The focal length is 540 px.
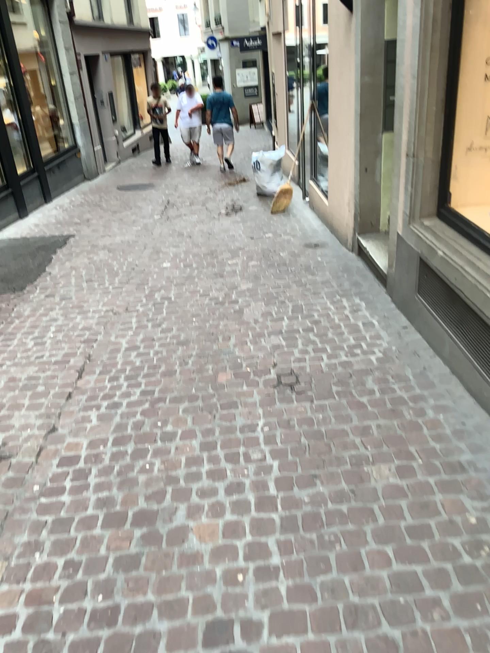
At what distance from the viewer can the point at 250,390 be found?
2.91 meters

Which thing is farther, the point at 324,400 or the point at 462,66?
the point at 462,66

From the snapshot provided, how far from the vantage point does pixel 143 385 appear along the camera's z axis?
3.06 m

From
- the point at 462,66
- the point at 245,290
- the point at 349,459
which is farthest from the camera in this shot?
the point at 245,290

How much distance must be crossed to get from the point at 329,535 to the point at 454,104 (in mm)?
2515

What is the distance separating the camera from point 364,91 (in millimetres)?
4418

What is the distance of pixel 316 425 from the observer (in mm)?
2557

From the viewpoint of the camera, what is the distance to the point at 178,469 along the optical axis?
236 centimetres

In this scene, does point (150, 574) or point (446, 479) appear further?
point (446, 479)

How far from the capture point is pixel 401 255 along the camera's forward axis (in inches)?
140

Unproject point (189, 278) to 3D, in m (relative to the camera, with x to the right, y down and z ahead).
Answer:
(-0.47, -0.36, 4.66)

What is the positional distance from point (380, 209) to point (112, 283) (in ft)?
7.79

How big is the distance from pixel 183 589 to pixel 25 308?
3109 millimetres

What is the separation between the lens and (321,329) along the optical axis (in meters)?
3.52

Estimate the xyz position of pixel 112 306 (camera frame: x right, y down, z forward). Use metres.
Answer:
(-1.02, -0.10, 4.20)

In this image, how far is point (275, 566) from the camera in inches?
72.0

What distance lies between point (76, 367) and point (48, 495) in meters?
1.15

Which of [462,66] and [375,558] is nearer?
[375,558]

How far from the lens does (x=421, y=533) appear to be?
1.89 meters

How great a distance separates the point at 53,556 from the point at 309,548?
93 centimetres

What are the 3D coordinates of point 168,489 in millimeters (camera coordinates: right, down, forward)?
(-312, 706, 2244)

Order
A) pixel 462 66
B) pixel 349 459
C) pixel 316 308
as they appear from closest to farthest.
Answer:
pixel 349 459, pixel 462 66, pixel 316 308

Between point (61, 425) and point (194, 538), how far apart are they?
1114 mm
